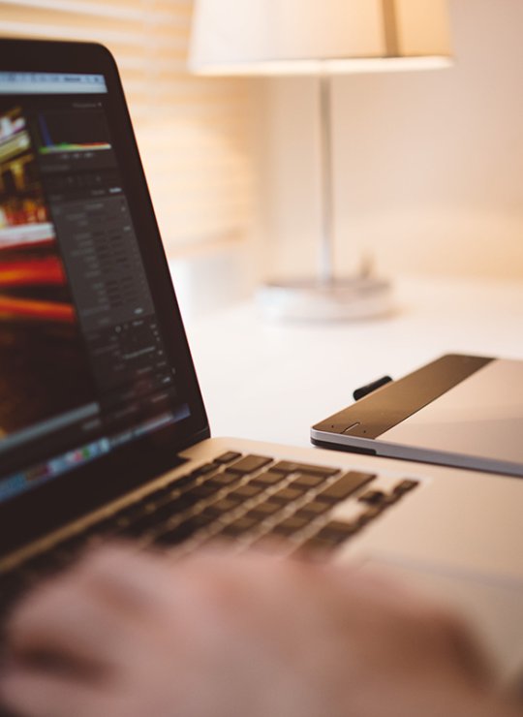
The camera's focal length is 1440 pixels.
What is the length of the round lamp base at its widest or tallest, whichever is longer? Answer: around 0.15 m
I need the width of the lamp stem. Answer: Something like 0.01 m.
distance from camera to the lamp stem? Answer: About 1.62 m.
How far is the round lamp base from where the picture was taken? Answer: That's 1.56 m.
